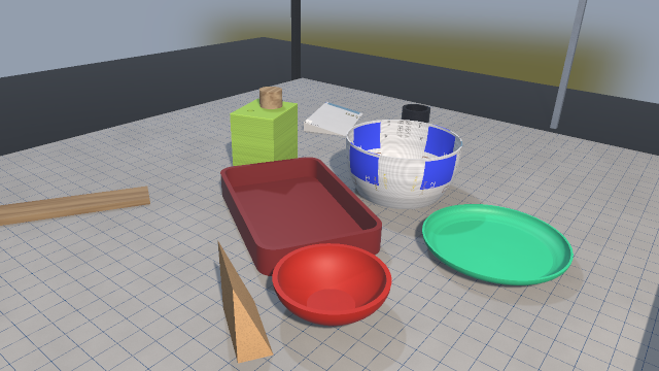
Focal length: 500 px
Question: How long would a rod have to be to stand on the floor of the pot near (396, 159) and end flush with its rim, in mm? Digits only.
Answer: 62

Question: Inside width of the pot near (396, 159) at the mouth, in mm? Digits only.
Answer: 122

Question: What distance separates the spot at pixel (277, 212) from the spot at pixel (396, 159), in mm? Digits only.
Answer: 132

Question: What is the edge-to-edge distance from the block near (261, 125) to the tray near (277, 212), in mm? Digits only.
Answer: 4

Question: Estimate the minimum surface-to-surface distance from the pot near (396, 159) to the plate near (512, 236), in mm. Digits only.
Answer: 22

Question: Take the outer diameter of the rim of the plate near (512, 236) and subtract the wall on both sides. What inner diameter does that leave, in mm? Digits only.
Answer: 127

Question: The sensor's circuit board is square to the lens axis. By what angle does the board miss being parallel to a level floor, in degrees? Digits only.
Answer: 65

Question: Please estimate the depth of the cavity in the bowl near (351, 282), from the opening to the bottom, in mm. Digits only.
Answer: 26

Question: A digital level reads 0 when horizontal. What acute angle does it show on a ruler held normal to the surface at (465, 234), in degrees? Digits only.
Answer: 90

